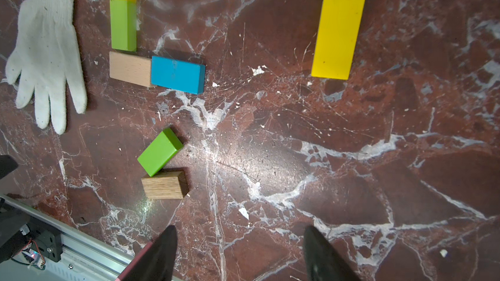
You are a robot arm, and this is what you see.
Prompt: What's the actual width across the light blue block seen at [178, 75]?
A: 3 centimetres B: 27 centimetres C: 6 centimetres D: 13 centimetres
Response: A

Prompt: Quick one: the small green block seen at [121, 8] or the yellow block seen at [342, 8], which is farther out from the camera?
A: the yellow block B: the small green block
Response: B

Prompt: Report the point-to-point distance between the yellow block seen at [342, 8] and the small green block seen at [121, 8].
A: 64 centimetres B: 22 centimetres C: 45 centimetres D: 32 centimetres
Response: B

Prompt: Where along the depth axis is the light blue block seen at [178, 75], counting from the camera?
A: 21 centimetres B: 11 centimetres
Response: A

